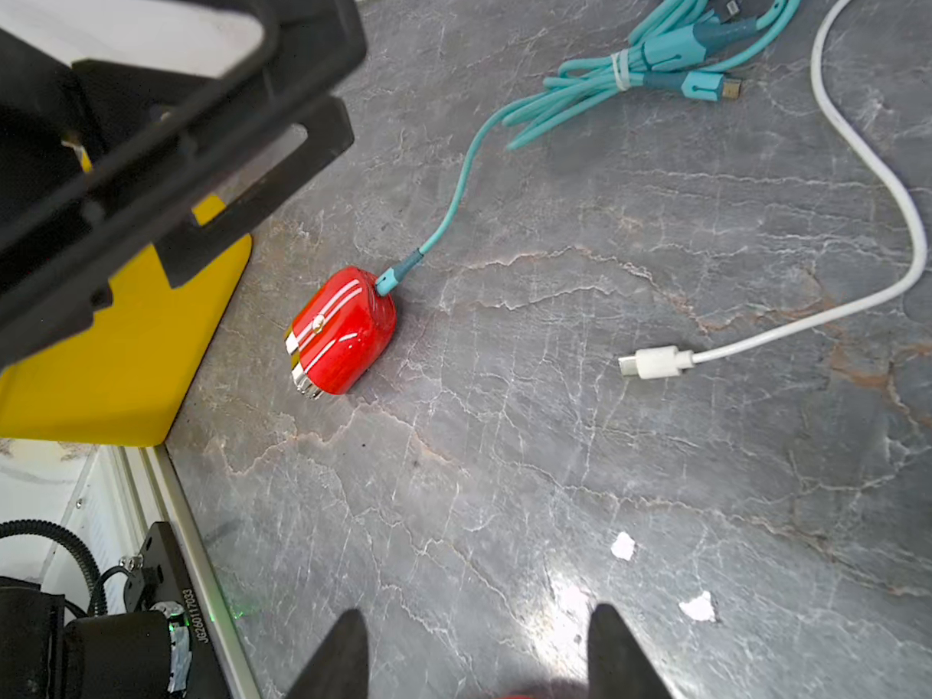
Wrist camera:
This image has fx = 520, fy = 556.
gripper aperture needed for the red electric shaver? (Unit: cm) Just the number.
6.9
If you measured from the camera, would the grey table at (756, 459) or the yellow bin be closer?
grey table
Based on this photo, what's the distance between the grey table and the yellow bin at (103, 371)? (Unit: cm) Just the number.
44.5
